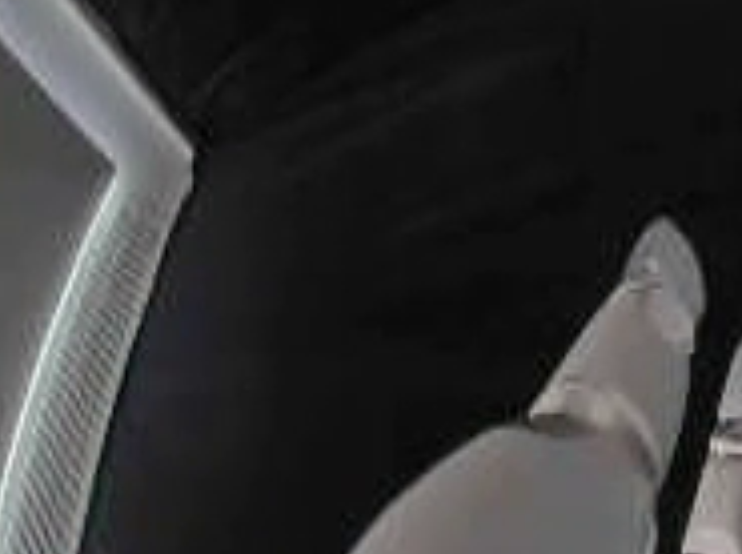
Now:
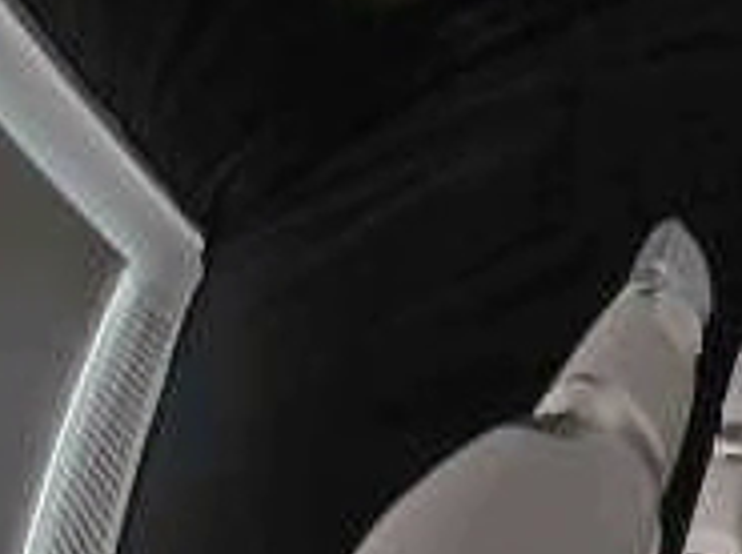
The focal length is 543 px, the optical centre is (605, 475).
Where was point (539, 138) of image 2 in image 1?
[539, 59]
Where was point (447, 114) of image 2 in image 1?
[446, 32]
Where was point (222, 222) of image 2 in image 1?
[212, 132]
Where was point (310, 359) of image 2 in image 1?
[301, 271]
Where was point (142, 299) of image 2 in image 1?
[130, 207]
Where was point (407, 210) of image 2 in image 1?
[403, 125]
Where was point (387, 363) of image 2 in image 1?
[378, 275]
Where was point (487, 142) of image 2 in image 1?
[486, 61]
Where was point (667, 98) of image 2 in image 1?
[671, 28]
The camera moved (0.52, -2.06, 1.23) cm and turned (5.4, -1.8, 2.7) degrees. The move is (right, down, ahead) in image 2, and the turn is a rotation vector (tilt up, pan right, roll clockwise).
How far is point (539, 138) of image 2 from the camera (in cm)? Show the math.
Match in image 1: (539, 59)
Lens distortion: too large to triangulate
Estimated depth ~ 103.0 cm
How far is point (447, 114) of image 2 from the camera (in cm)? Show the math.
Match in image 1: (446, 32)
Lens distortion: too large to triangulate
Estimated depth ~ 125.0 cm
